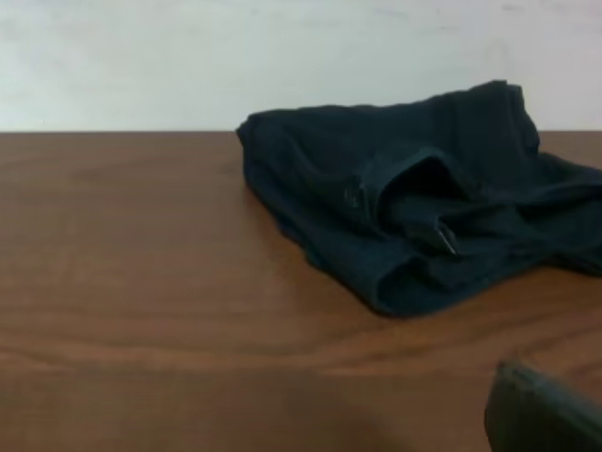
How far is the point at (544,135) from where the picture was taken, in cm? 63.7 centimetres.
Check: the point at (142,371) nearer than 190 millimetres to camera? Nope.
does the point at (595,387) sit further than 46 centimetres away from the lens Nope.
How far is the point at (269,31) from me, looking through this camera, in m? 0.548 metres.
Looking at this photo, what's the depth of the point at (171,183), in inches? 19.7 inches.
